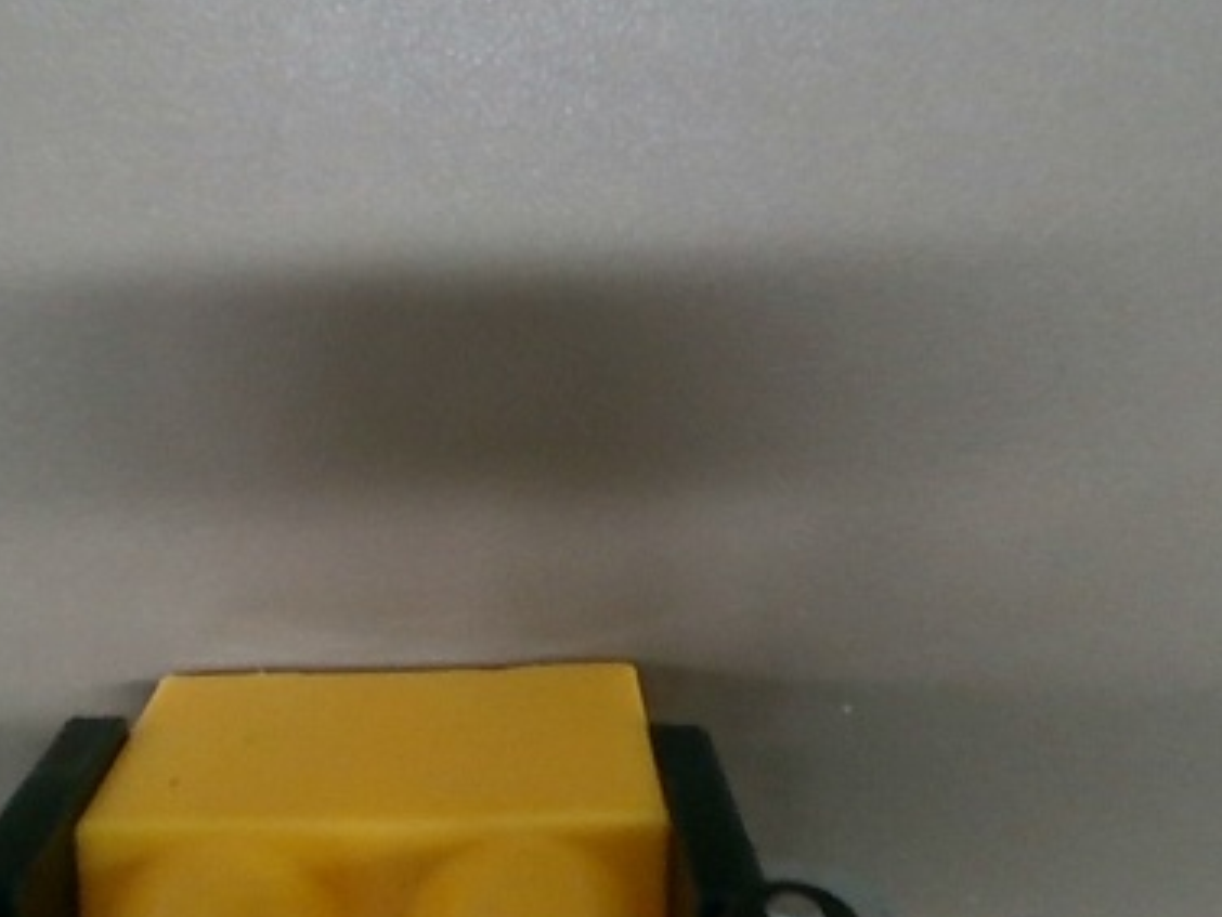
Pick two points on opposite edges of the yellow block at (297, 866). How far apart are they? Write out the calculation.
True size ~ 6.0 cm
Opposite edges: (82, 866), (664, 866)
Size in pixels = 664 - 82 = 582 px
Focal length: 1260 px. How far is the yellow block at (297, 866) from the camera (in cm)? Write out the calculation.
Depth = focal length * true size / size in pixels = 1260 * 6.0 / 582 = 13.0 cm
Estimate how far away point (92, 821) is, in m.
0.130
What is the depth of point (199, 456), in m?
0.156
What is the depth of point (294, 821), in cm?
12.9
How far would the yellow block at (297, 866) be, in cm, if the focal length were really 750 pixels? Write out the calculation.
Depth = focal length * true size / size in pixels = 750 * 6.0 / 582 = 7.7 cm
